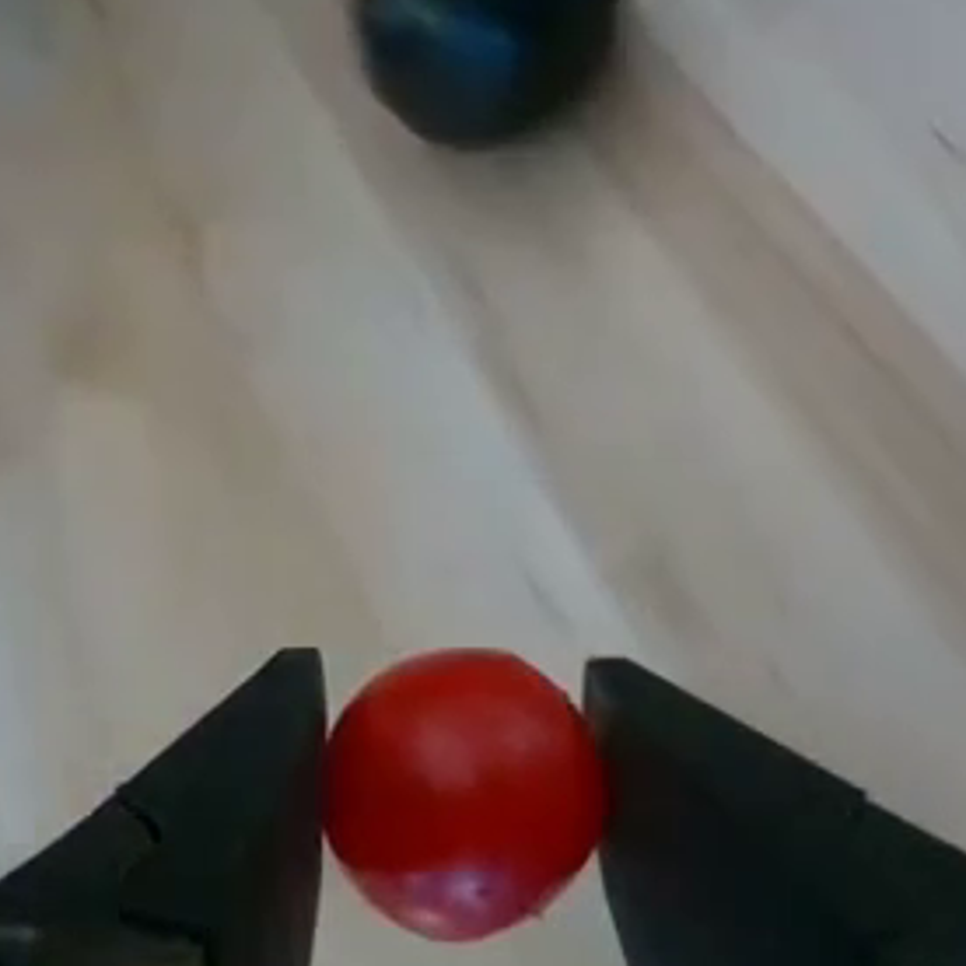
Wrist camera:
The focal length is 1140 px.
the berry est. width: 0.023 m
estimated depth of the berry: 0.089 m
